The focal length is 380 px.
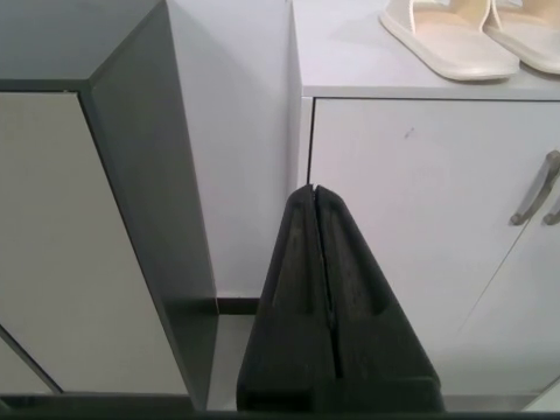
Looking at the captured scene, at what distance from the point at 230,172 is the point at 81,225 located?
35.3cm

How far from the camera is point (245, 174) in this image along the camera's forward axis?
2.574 ft

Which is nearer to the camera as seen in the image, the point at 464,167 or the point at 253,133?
the point at 464,167

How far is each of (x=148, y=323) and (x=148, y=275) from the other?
0.122 metres

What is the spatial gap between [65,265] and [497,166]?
0.557m

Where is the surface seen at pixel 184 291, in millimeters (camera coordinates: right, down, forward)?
(-180, 153, 720)

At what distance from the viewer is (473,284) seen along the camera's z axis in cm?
54.9

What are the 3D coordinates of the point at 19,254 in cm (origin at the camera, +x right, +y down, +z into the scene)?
(-34.8, 6.0, 50.8)

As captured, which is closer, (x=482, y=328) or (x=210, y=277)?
(x=482, y=328)

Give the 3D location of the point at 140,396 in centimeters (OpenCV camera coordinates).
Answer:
(-29.5, 39.3, 79.8)

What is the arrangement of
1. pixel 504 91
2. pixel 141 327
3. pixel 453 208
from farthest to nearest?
1. pixel 141 327
2. pixel 453 208
3. pixel 504 91

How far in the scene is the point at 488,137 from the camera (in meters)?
0.390

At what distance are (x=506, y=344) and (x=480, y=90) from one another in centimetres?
51.6

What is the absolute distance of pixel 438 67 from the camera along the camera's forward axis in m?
0.367

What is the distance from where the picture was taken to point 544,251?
50.4 centimetres

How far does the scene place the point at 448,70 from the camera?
0.358 m

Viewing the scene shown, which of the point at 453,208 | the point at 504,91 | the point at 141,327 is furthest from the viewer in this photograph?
the point at 141,327

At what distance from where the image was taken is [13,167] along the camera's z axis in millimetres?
417

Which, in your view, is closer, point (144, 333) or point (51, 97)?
point (51, 97)

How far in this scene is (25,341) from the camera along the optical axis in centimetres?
65.2

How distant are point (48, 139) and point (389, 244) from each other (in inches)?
16.19

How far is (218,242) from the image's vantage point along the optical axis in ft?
3.005

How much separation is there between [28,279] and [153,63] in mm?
353
